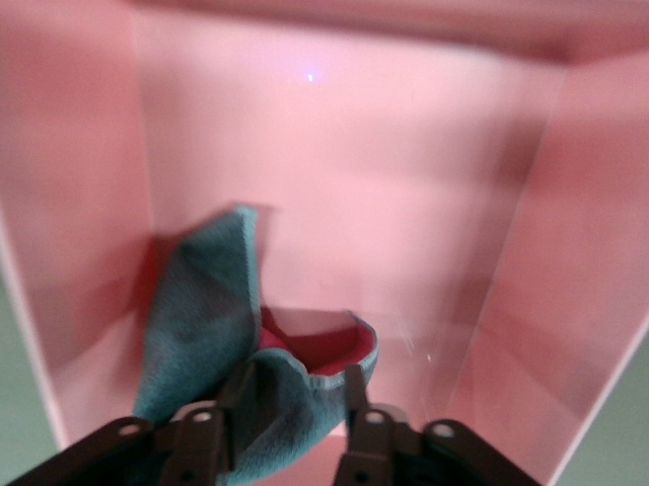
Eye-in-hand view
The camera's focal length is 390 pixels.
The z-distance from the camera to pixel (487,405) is 0.254m.
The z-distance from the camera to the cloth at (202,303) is 0.214m.
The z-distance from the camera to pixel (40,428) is 0.316m.
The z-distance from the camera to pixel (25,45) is 0.131m.
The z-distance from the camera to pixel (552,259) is 0.202m.
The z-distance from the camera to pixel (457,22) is 0.181m.
